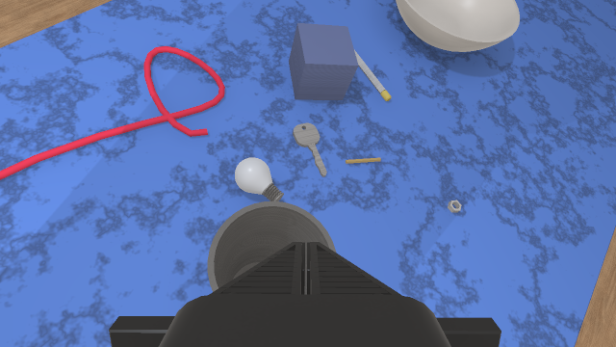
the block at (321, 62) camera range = 31 centimetres
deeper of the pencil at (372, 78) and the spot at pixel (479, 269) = the pencil at (372, 78)
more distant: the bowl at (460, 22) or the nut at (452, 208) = the bowl
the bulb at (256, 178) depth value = 27 centimetres
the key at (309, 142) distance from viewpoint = 32 centimetres
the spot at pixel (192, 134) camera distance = 30 centimetres
